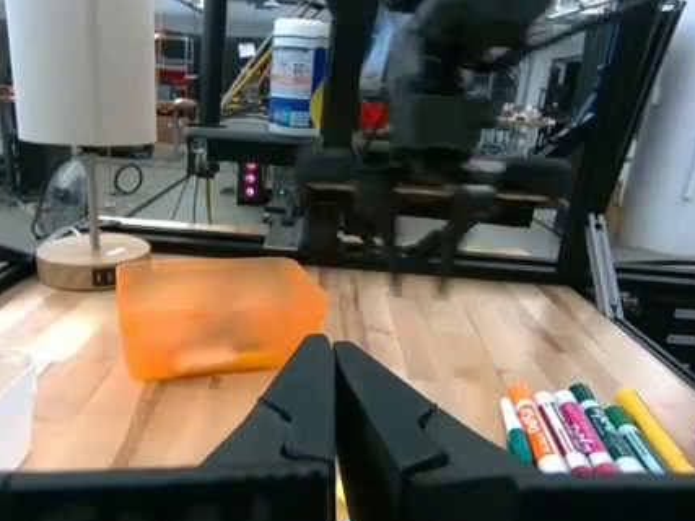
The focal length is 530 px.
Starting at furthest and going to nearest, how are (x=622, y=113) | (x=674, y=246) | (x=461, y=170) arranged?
(x=674, y=246), (x=622, y=113), (x=461, y=170)

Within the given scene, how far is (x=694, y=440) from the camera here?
405 mm

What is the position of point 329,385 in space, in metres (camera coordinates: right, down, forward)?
(-0.003, 0.019, 0.082)

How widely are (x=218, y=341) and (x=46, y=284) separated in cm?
24.3

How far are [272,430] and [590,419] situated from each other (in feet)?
1.236

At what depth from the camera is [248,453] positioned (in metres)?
0.060

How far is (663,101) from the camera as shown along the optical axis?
10.585ft

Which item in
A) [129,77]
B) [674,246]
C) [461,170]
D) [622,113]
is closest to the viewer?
[461,170]

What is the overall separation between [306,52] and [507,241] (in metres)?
0.425

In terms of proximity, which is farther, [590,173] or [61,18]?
[590,173]

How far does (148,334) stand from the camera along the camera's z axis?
0.388 meters

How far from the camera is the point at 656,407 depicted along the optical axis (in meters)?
0.442

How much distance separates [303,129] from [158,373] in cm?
58.8

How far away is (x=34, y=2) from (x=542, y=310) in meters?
0.592

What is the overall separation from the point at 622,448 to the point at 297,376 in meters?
0.344

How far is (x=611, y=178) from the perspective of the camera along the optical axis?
2.267 feet

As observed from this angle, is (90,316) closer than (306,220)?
Yes

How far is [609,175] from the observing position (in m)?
0.690

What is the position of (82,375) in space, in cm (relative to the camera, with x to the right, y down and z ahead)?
(-19.2, 8.3, 36.0)

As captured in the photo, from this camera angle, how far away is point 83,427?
0.313m

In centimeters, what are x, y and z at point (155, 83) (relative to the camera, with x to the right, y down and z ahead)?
(-20.0, -18.3, 52.9)

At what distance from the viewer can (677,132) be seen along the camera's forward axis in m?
3.185

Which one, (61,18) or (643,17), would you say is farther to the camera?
(643,17)
